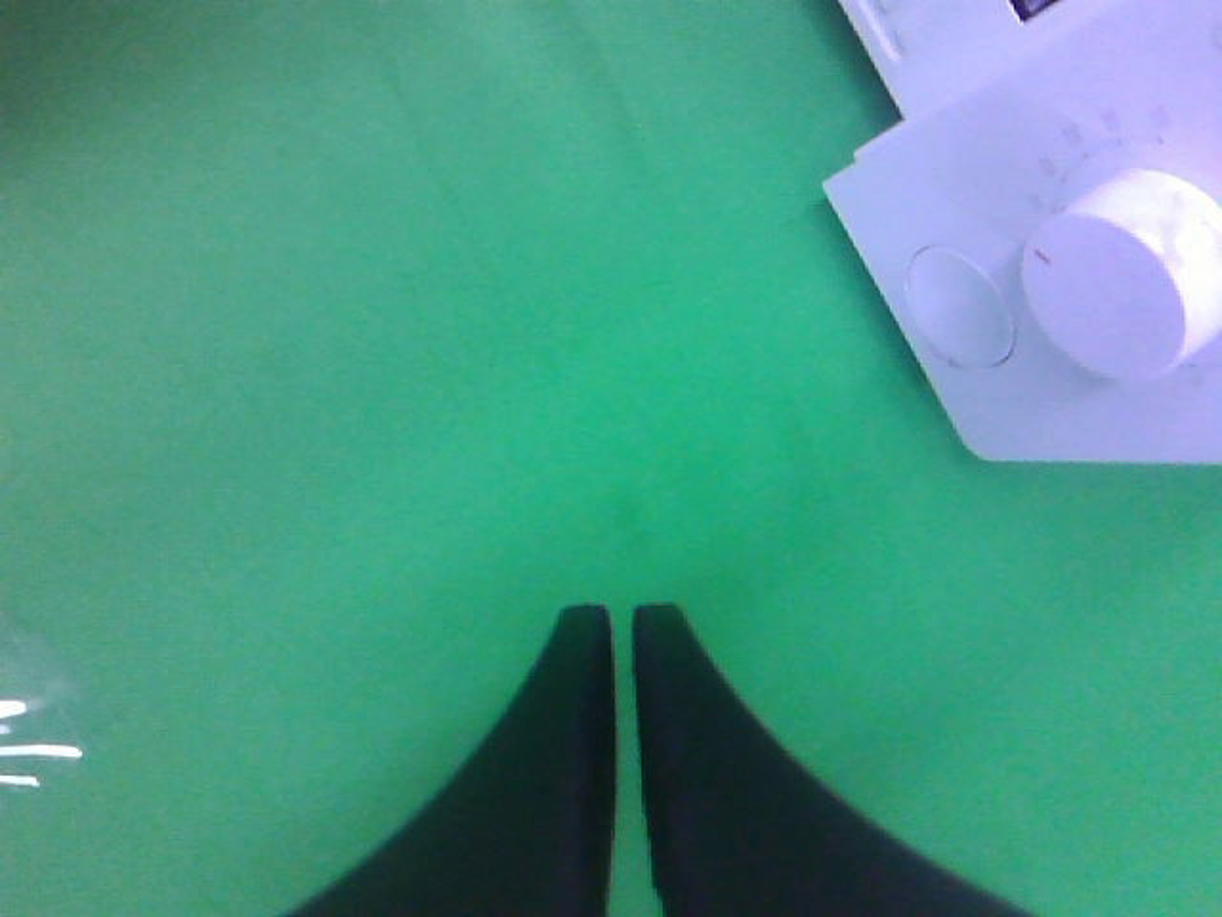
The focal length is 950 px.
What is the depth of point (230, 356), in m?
0.229
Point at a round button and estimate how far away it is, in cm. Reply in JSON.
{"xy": [959, 306], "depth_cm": 23.3}
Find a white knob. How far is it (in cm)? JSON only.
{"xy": [1125, 266], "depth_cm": 17.3}
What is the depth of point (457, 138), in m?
0.248
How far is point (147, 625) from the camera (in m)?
0.223
